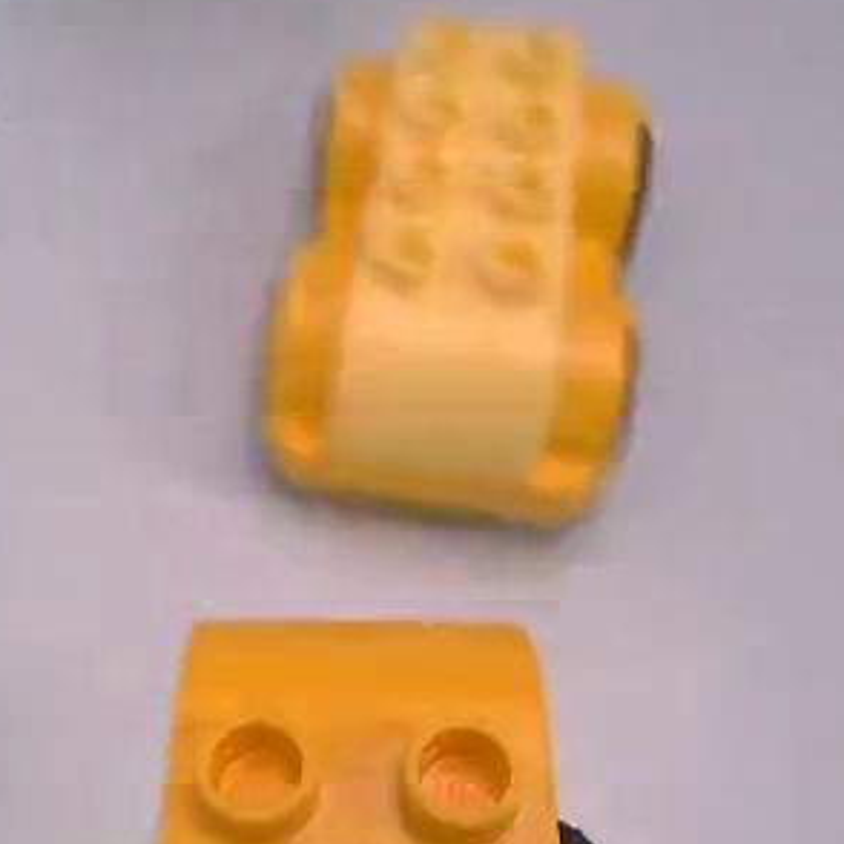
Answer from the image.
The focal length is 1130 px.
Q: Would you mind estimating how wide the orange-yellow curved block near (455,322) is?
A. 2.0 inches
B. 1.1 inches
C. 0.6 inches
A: A
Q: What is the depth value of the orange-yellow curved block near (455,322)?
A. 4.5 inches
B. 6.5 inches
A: B
